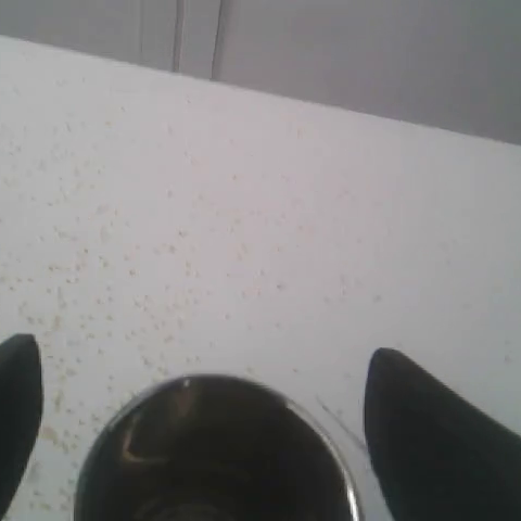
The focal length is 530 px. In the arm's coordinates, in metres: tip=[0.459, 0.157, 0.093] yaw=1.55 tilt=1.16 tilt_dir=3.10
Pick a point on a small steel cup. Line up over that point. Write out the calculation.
Small steel cup: pixel (205, 447)
Spot straight below the gripper: (192, 486)
Error right in the picture ≈ 0.003 m
Error up in the picture ≈ 0.006 m
Picture right, in the arm's axes = (cos(yaw), sin(yaw)) = (cos(1.55), sin(1.55)) = (0.021, 1.000)
Picture up, in the arm's axes = (-sin(yaw), cos(yaw)) = (-1.000, 0.021)
Move = error right × picture right + error up × picture up = 0.003 × (0.021, 1.000) + 0.006 × (-1.000, 0.021) = (-0.006, 0.003) m
Goal = tip + move = (0.459, 0.157) + (-0.006, 0.003) = (0.453, 0.160) m
Distance to move = √((-0.006)² + 0.003²) = 0.007 m
Lined up to begin with (within 0.02 m)? 0.007 < 0.02, so yes
